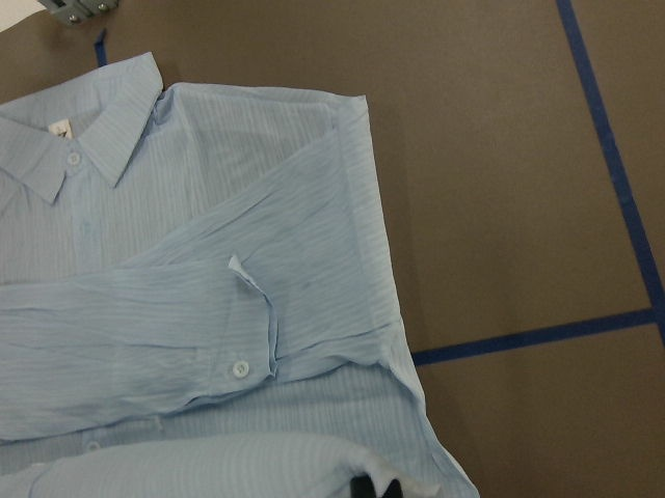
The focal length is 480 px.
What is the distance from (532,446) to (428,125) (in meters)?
0.240

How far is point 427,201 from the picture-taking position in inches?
14.24

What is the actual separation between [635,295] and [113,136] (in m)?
0.440

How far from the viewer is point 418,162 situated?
36.8cm

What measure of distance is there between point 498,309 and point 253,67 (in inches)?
11.22

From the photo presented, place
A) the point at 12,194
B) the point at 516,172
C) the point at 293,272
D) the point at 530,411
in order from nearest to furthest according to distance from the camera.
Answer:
1. the point at 530,411
2. the point at 516,172
3. the point at 293,272
4. the point at 12,194

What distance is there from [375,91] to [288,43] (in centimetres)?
9.3

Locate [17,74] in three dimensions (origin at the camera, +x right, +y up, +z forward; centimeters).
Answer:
(-32.0, 17.5, 48.3)

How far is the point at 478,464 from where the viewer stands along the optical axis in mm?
323

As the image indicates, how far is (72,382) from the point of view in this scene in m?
0.406

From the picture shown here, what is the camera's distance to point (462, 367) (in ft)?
1.102

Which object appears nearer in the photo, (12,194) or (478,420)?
(478,420)

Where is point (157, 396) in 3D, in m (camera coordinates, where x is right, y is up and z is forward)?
(-0.141, -0.119, 0.384)

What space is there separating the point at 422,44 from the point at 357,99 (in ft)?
0.234

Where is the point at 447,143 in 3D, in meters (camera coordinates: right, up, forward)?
(0.086, 0.079, 0.365)

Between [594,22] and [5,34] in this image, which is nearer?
[594,22]

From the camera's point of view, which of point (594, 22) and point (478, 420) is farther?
point (594, 22)

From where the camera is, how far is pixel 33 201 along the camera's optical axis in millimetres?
452

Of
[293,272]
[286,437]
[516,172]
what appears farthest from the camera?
[293,272]

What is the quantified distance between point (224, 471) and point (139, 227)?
0.878 ft

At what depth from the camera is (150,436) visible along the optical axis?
382 mm

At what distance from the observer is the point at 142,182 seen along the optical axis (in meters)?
0.426

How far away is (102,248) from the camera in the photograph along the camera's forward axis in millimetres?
424
